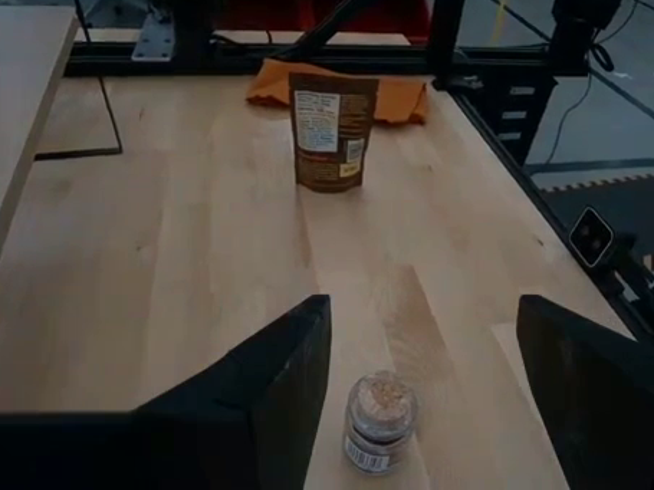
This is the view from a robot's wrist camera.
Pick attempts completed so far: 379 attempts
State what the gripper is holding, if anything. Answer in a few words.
Nothing visibly held
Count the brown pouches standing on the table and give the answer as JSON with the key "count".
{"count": 1}
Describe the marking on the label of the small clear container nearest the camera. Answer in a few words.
A black-and-white barcode
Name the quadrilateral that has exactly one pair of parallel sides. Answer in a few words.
A trapezoid (trapezium)
Calculate the tool-frame translation, excluding approach, that aligns the gripper with the small jar @ (380, 424). In cm, please. A rough figure will do. Leave out the unit. Positive means right and up.
[-1, -13]
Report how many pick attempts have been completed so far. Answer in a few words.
379 attempts
